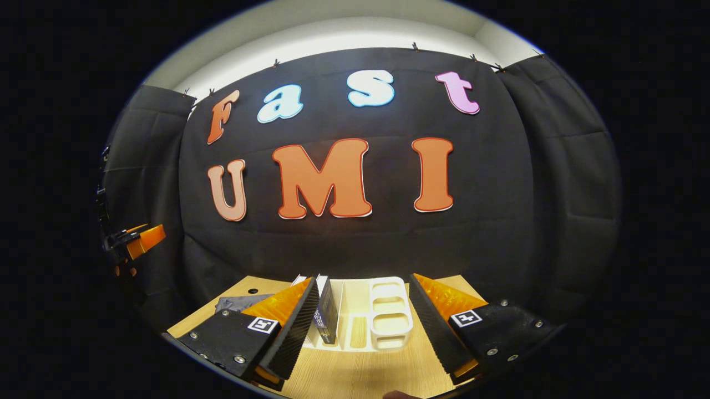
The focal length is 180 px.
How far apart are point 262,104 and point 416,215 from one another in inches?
32.79

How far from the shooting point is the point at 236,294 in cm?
61.0

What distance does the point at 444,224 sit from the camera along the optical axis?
62.2 cm

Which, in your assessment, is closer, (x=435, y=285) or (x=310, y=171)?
(x=435, y=285)

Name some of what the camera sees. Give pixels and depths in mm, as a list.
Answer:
- dark blue book [327,316]: 375 mm
- white bookshelf rack [377,318]: 361 mm
- schoolbag [239,303]: 489 mm

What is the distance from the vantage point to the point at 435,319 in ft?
0.247

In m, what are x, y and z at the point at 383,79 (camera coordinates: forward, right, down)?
(0.532, 0.107, -0.556)

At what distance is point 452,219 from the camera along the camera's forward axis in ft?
2.017

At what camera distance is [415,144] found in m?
0.565

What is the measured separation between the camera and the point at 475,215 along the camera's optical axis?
0.601 meters

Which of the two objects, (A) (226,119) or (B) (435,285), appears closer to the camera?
(B) (435,285)

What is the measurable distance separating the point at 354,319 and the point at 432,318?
0.563 metres

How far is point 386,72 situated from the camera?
1.717 ft

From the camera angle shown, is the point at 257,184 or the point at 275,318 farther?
the point at 257,184

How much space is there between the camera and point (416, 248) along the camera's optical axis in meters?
0.654

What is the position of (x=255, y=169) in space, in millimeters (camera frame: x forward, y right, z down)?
(640, -412, -160)

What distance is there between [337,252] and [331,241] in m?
0.062

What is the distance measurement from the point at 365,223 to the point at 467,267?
541mm
